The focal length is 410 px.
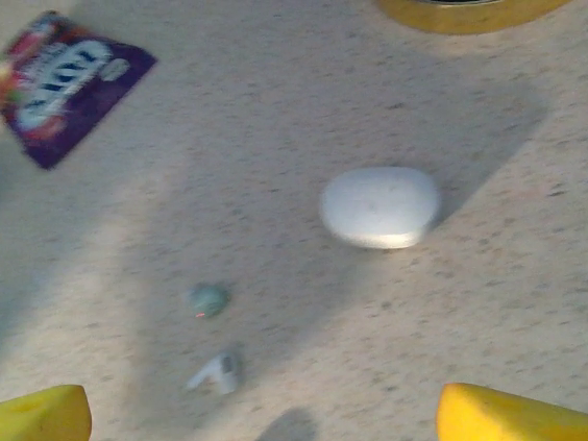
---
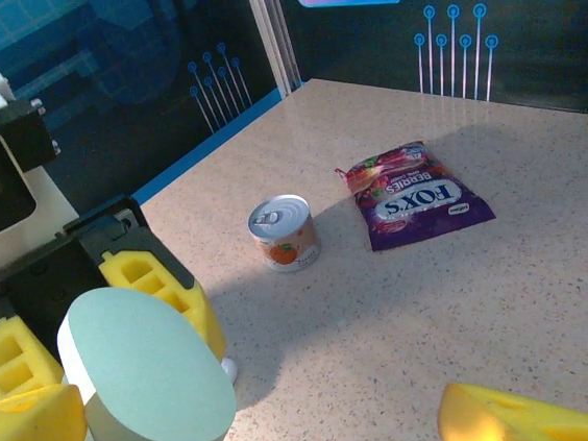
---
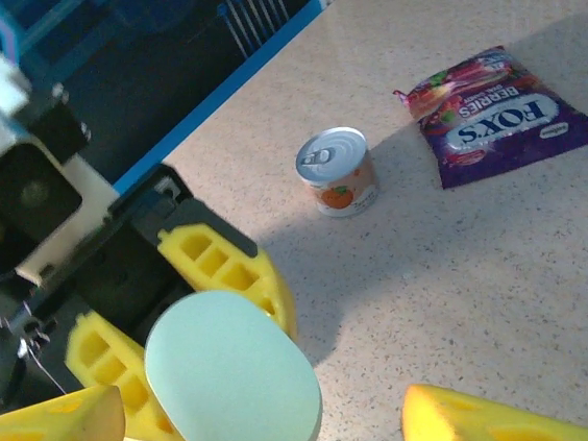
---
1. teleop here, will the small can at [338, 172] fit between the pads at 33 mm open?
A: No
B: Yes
A
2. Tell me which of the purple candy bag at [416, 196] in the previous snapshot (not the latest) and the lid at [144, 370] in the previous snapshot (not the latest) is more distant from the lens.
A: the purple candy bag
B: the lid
A
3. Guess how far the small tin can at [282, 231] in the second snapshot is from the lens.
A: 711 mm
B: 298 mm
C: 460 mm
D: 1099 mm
C
